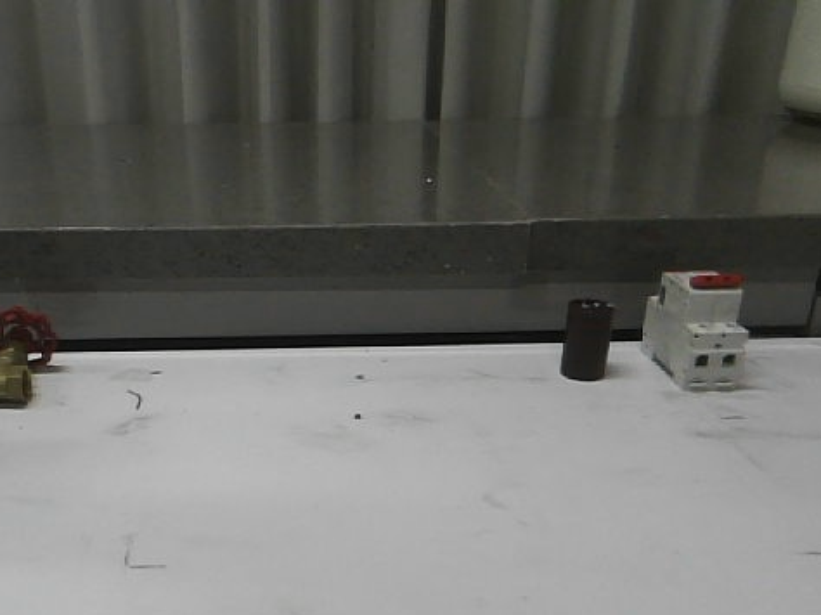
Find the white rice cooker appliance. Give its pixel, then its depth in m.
(818, 68), 1.018 m
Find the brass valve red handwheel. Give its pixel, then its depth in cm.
(16, 338), 59.8 cm
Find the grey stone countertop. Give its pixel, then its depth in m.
(101, 201), 1.255 m
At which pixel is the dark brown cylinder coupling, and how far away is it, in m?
(589, 321), 0.574 m
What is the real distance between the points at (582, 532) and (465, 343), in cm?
25.6
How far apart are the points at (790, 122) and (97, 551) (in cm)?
112.3
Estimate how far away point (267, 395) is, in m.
0.583
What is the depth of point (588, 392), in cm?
57.6
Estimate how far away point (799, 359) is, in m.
0.622
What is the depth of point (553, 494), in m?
0.457
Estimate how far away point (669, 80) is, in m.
1.249
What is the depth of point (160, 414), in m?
0.558
